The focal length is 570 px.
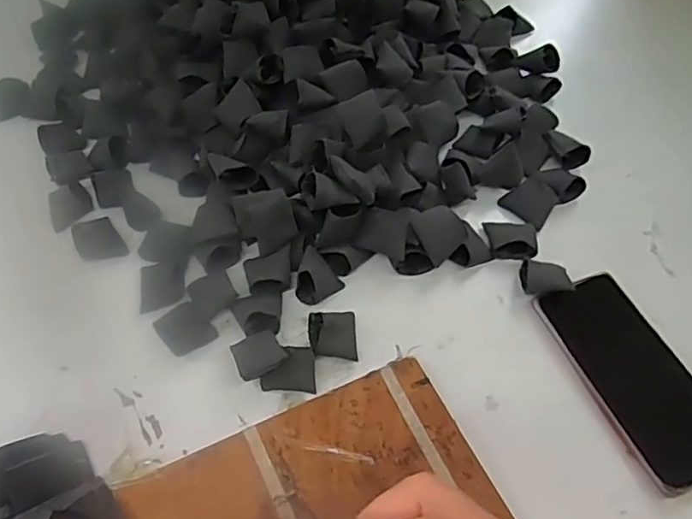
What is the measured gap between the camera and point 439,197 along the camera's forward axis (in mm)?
520

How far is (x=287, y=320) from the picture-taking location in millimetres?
458

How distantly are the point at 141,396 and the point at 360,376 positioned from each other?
0.164 meters

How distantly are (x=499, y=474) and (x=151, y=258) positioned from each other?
31.4cm

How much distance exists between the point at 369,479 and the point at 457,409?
0.298ft

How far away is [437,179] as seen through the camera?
541 mm

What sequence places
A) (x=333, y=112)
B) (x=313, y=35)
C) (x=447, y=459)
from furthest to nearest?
(x=313, y=35) > (x=333, y=112) > (x=447, y=459)

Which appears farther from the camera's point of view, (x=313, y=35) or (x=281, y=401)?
(x=313, y=35)

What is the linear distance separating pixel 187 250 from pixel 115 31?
1.007ft

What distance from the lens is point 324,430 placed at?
402 mm

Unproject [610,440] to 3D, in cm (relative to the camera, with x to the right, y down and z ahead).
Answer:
(18.9, 13.1, 44.0)

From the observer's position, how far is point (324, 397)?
41.7cm

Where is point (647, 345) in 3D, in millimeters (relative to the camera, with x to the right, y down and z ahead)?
(235, 68, 483)

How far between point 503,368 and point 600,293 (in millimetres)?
118

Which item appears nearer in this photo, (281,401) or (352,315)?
(281,401)

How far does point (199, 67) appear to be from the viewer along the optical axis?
21.17 inches

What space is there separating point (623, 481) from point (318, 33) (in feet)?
1.485

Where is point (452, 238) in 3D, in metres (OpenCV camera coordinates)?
(0.086, -0.017, 0.485)

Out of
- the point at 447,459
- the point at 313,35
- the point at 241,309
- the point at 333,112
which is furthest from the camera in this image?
the point at 313,35

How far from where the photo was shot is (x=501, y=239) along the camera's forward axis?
1.665 feet

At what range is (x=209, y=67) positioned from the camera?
54.3 cm

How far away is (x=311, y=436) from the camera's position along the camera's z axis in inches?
15.70
